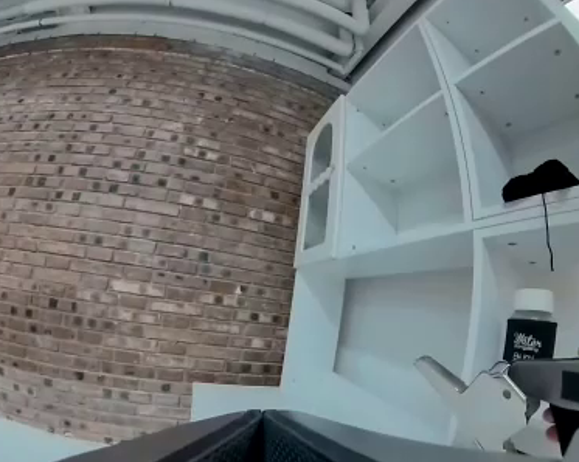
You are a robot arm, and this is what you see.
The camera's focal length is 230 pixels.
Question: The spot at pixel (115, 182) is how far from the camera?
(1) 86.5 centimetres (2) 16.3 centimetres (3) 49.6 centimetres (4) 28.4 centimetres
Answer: (1)

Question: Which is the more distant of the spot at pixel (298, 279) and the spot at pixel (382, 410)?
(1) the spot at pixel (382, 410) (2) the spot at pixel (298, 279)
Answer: (2)

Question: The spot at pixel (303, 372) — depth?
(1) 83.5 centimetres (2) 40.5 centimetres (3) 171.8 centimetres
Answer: (1)

